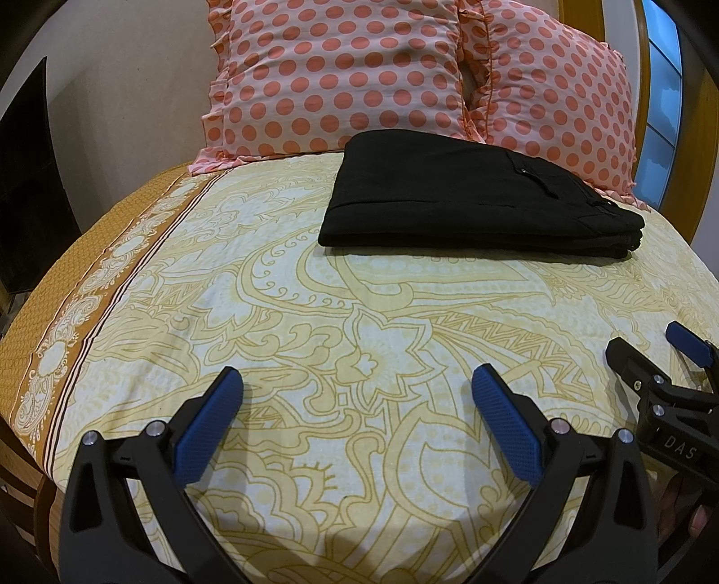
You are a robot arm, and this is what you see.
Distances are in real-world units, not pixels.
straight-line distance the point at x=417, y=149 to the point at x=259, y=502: 32 cm.
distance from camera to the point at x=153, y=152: 47 cm.
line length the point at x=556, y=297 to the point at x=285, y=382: 17 cm.
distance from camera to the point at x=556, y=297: 15 cm.
